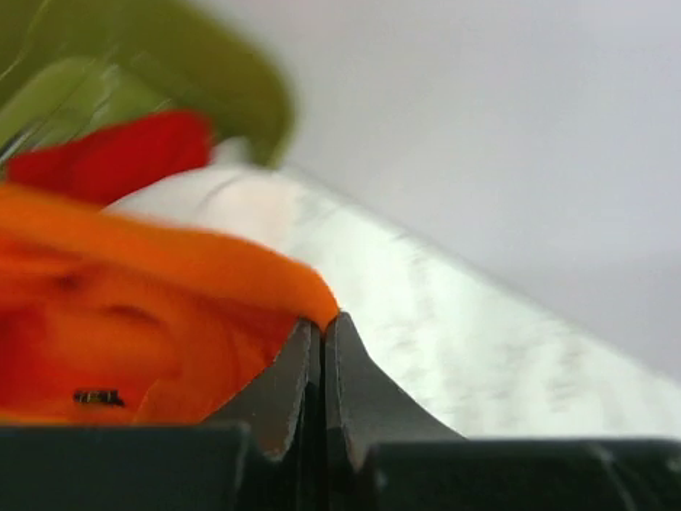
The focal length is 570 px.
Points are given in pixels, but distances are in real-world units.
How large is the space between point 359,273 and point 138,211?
0.329m

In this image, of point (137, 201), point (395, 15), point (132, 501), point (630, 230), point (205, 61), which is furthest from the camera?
point (630, 230)

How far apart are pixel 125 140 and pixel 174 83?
9.0 cm

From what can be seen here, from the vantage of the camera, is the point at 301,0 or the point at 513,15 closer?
the point at 513,15

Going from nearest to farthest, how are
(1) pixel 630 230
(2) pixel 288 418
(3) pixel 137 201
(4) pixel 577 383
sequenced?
(2) pixel 288 418 → (3) pixel 137 201 → (1) pixel 630 230 → (4) pixel 577 383

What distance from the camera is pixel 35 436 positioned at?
3.4 centimetres

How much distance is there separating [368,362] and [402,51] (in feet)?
1.520

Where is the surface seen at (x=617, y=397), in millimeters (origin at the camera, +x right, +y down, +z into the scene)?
(402, 205, 827)

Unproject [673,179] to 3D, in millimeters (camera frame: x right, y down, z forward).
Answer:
(325, -75, 557)

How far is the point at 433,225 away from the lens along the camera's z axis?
0.732 meters

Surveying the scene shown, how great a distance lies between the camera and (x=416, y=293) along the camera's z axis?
0.735 m

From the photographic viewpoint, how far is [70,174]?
0.524 meters

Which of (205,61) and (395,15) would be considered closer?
(395,15)

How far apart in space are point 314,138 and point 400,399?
23.16 inches

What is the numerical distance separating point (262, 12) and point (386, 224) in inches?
12.71

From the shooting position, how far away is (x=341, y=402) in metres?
0.088

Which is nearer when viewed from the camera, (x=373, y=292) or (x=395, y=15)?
(x=395, y=15)

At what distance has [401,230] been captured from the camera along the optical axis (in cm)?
76.0

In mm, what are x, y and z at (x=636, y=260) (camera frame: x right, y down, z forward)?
(351, 6, 678)

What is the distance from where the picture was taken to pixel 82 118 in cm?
58.8

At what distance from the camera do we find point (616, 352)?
860 millimetres

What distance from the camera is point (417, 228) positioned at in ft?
2.455

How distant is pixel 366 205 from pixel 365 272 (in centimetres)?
8.8
